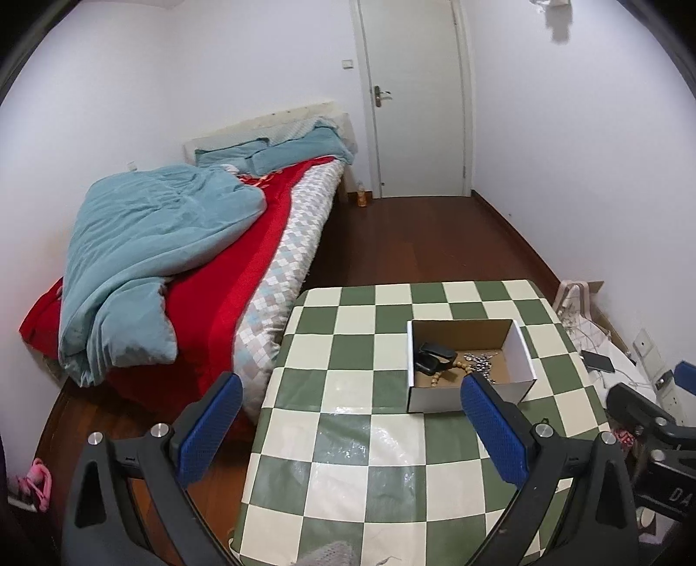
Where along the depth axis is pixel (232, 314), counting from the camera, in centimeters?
Around 49.6 centimeters
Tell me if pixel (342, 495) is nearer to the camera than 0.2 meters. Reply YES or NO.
NO
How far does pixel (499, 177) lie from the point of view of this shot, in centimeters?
Around 162.2 centimeters
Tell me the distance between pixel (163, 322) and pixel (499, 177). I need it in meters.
Around 2.107 meters
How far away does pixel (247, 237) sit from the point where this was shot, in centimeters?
Around 77.2 centimeters
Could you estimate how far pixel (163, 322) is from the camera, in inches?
Around 17.1 inches
